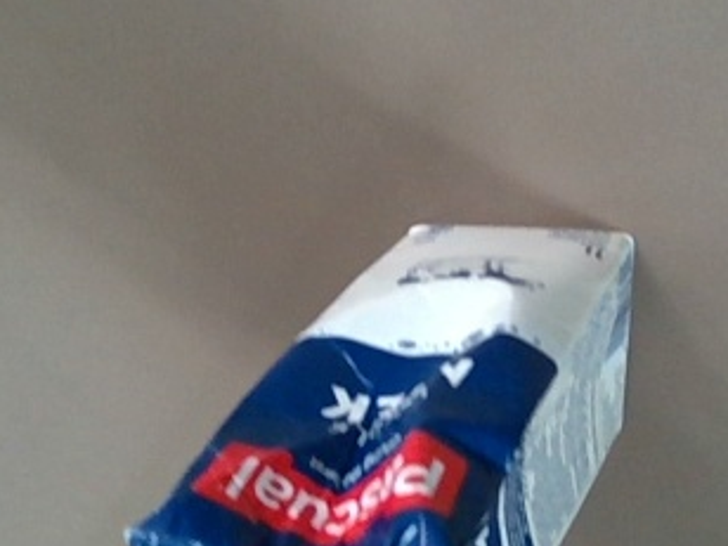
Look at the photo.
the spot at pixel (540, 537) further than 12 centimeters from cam Yes.
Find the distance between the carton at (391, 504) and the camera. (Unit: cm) 14.4
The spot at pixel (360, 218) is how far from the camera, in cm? 31.5
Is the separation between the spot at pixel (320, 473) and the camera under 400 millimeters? Yes.
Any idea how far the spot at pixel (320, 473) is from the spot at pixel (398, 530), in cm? 3.4
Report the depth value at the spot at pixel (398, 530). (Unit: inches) 5.4
